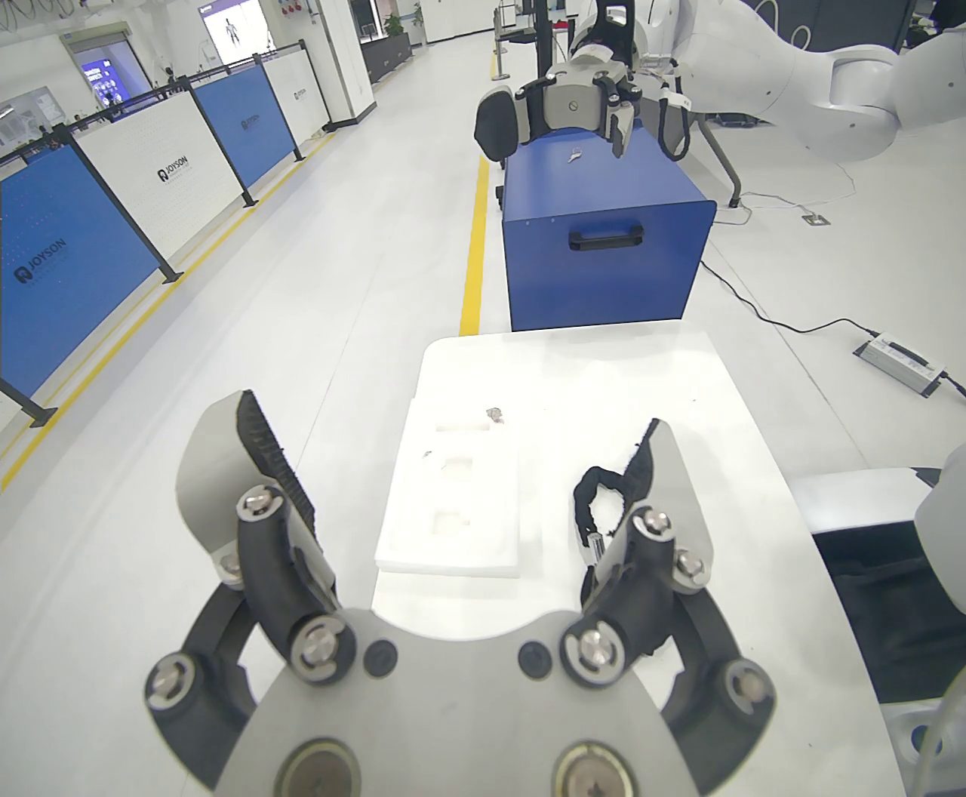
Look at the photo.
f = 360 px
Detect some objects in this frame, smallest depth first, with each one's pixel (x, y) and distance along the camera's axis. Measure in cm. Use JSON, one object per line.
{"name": "blue metal box", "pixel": [592, 236], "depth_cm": 71.7}
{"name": "white barrier panel", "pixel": [162, 161], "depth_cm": 272.0}
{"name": "blue barrier panel", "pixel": [242, 109], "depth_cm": 354.7}
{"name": "white barrier panel", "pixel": [291, 78], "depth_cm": 431.9}

